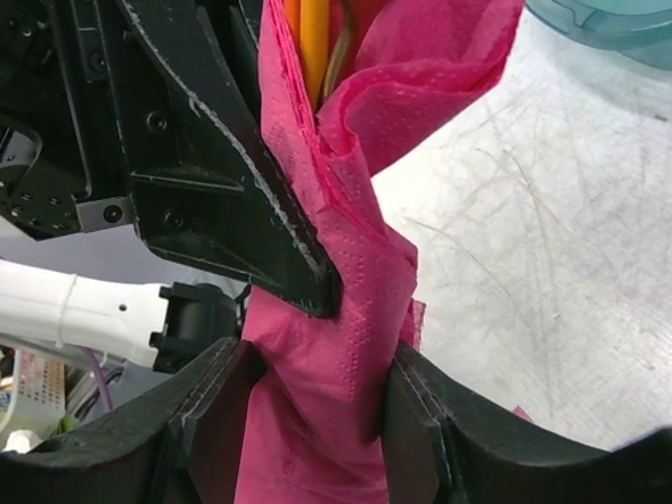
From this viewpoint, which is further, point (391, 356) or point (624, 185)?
point (624, 185)

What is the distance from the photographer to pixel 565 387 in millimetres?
361

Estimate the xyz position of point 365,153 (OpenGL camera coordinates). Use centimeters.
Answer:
(0.6, 2.1, -11.2)

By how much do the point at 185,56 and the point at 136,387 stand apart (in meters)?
0.698

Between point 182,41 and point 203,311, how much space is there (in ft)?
1.191

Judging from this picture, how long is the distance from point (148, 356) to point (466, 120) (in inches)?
15.12

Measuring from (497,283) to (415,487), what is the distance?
0.358m

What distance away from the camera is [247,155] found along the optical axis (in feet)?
0.387

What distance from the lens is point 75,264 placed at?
0.718m

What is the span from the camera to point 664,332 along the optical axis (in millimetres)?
338

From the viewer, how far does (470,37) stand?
10.2 cm

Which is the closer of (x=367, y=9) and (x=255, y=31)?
(x=367, y=9)

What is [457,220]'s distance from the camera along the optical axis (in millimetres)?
489

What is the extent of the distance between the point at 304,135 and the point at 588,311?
33.2 cm

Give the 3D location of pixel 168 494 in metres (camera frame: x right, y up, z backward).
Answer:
(-0.023, -0.033, -0.068)

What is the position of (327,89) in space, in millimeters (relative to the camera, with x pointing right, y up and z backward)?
(-2, 33, -108)

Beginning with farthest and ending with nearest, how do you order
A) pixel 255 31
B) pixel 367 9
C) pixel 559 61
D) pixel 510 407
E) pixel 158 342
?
pixel 559 61 > pixel 158 342 > pixel 510 407 > pixel 255 31 > pixel 367 9

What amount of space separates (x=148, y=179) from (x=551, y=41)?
483 millimetres

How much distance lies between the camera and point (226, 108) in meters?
0.122

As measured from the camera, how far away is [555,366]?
0.372 m

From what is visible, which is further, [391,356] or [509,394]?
[509,394]

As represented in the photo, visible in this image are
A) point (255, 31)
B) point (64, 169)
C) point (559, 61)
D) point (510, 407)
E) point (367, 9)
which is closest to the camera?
point (367, 9)

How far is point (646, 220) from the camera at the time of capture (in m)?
0.377
